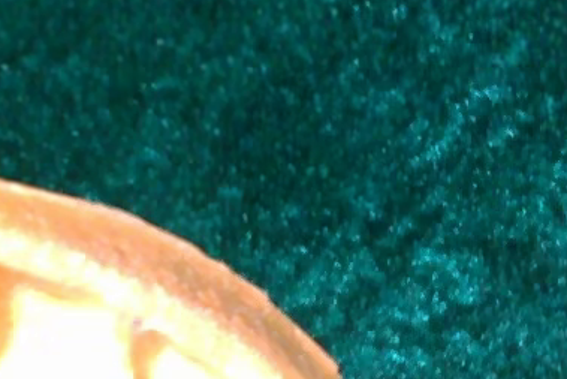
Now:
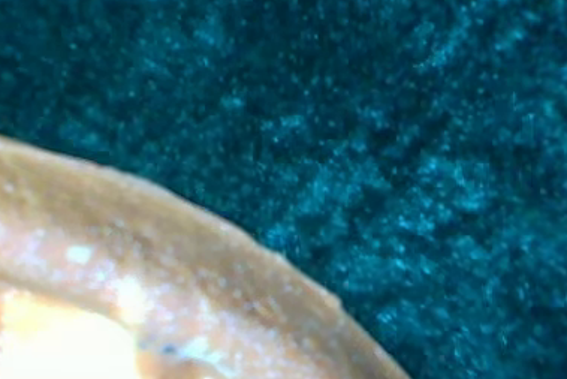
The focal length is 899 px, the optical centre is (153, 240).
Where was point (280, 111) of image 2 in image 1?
[277, 201]
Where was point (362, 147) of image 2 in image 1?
[357, 237]
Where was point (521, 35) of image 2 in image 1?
[512, 133]
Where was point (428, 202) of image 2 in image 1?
[423, 295]
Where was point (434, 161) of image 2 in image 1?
[428, 253]
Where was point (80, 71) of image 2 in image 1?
[80, 158]
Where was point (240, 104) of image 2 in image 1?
[237, 193]
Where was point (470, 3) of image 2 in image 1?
[463, 101]
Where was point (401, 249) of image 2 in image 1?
[396, 340]
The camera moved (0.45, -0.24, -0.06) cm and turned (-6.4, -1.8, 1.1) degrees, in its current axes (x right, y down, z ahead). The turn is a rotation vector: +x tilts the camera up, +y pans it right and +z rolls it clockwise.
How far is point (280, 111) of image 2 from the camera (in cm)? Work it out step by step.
Match in image 1: (277, 201)
Lens distortion: small
Corrected for the turn = (277, 201) rotated by (6.4, 1.8, -1.1) degrees = (306, 96)
Disparity in x = 306 − 280 = 26 px
Pixels from centre = 306 − 153 = 153 px
Depth = (focal length × move right − pixels from centre × move ahead) / disparity = (899 × 0.45 − 153 × (-0.06)) / 26 = (404.55 − (-9.18)) / 26 = 413.73 / 26 = 15.9 cm
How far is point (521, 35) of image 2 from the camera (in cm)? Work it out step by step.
Match in image 1: (512, 133)
Lens distortion: small
Corrected for the turn = (512, 133) rotated by (6.4, 1.8, -1.1) degrees = (550, 20)
Disparity in x = 550 − 521 = 29 px
Pixels from centre = 550 − 153 = 397 px
Depth = (focal length × move right − pixels from centre × move ahead) / disparity = (899 × 0.45 − 397 × (-0.06)) / 29 = (404.55 − (-23.82)) / 29 = 428.37 / 29 = 14.8 cm
